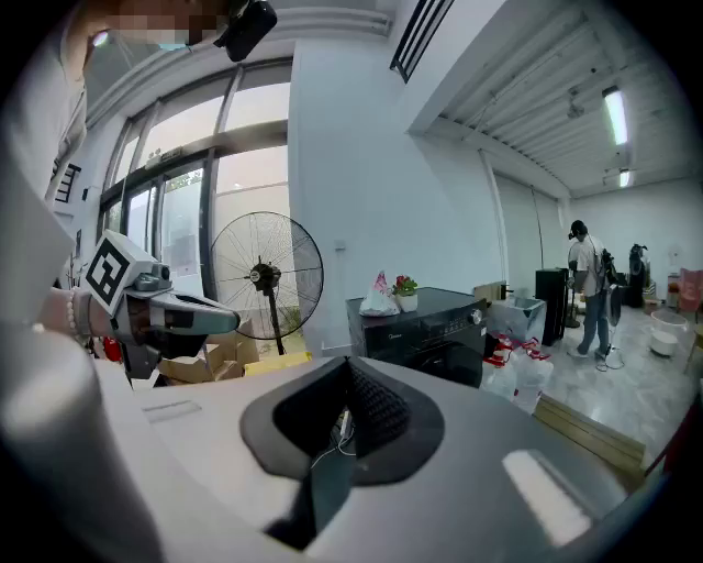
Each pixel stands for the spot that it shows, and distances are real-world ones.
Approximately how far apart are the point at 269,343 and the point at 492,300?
2.689m

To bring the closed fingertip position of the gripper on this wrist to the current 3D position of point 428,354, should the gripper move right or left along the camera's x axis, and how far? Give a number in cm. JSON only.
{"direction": "right", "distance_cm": 31.3}

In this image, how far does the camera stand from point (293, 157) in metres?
1.154

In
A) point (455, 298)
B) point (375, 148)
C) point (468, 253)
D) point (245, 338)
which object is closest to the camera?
point (455, 298)

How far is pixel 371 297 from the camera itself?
0.627 m

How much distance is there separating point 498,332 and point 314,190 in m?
2.149

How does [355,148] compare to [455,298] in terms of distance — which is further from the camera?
[355,148]

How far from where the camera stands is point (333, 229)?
125.6cm

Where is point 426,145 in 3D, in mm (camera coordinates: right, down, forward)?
(784, -1346, 1336)

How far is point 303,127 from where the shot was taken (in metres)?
1.150

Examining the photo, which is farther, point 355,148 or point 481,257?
point 481,257

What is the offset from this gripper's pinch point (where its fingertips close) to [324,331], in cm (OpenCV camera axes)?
(-19.0, 36.8, 114.7)

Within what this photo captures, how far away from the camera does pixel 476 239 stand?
4.811 ft

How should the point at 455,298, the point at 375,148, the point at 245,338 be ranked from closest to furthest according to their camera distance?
the point at 455,298 < the point at 245,338 < the point at 375,148

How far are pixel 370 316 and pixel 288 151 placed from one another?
1437 mm

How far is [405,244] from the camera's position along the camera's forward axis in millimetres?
1343

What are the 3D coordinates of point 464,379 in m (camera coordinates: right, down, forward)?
(0.497, 0.445, 0.570)

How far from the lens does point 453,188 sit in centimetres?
140.3

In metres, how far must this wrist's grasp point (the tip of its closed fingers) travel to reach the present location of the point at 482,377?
0.947

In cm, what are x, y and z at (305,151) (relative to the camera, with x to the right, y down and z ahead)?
(-36.9, -106.7, 117.5)

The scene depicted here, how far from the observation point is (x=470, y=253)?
145.7cm

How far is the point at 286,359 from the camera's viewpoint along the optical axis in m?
0.887

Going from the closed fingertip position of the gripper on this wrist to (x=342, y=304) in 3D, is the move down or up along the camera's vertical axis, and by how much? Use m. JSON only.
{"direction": "down", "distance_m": 0.152}

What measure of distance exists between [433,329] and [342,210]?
3.491 ft

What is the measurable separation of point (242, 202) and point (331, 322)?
1469 mm

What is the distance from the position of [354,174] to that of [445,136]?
1.239 m

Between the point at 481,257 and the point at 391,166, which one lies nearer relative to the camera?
the point at 391,166
